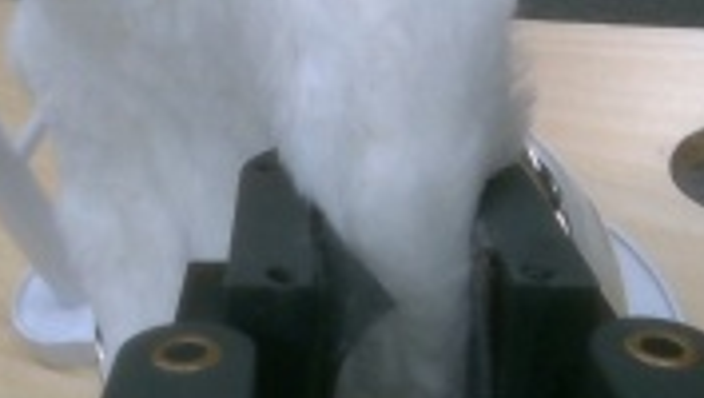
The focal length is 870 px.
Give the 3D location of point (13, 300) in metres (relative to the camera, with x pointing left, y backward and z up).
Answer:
(0.139, -0.348, -0.041)

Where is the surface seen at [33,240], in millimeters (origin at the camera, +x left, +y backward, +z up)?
(119, -316, -15)

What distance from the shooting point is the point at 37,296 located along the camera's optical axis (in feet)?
1.145

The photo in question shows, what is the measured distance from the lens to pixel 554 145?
1.192ft

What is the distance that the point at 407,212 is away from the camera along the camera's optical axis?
83 millimetres

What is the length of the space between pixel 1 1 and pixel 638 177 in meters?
0.451

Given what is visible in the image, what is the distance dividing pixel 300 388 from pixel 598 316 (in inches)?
1.03

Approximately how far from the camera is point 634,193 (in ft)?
1.099

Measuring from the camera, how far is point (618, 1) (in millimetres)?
1520

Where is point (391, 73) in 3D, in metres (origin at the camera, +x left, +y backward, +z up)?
(-0.004, -0.080, 0.012)

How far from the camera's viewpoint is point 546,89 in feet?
1.275

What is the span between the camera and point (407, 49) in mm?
80

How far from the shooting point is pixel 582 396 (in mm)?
73

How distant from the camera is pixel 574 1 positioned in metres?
1.548
